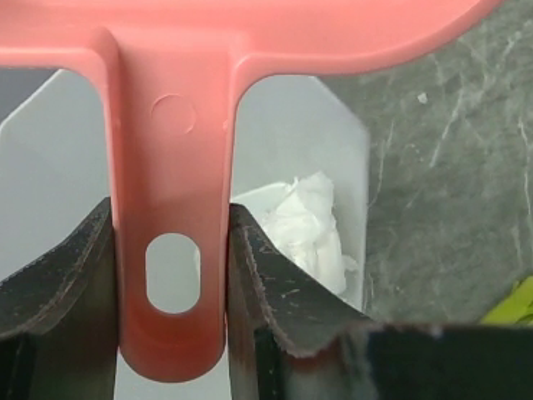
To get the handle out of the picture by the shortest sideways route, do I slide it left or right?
Left.

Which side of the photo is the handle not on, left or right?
Right.

